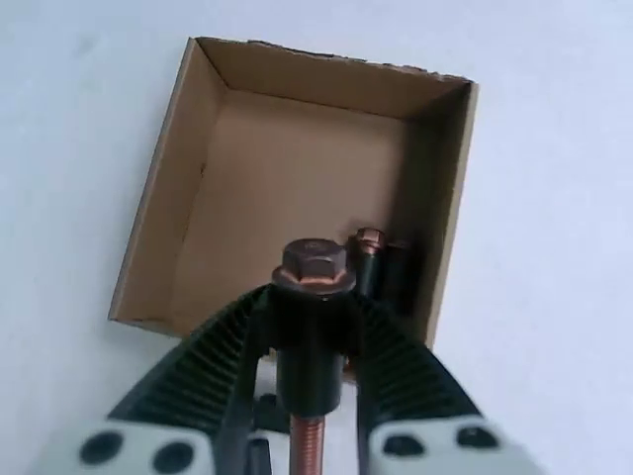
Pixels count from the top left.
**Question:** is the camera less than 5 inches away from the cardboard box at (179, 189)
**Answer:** No

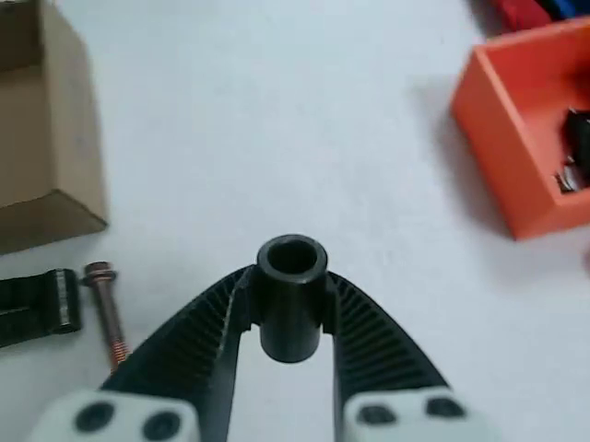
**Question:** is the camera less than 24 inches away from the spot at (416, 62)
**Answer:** Yes

